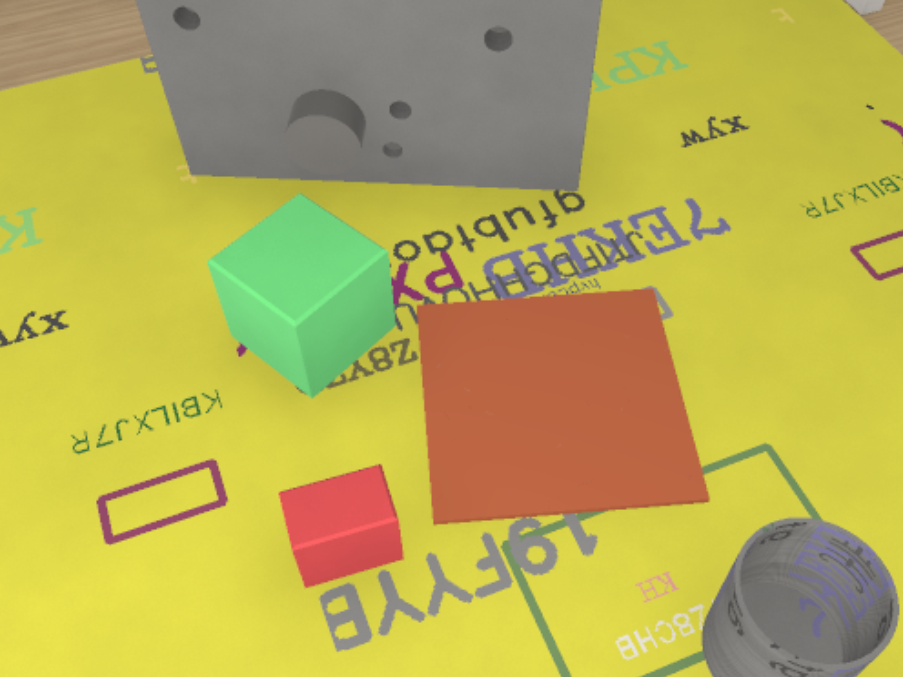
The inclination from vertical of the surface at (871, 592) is 0°.
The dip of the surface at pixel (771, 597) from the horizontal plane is 0°.
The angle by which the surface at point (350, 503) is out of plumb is 90°.
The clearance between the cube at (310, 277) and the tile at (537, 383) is 0.01 m.
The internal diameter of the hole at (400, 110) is 0.01 m.
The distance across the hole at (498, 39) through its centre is 0.01 m.
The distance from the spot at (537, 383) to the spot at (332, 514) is 0.11 m.
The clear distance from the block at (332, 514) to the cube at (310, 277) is 0.05 m.
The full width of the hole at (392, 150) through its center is 0.01 m.
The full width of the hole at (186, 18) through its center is 0.01 m.
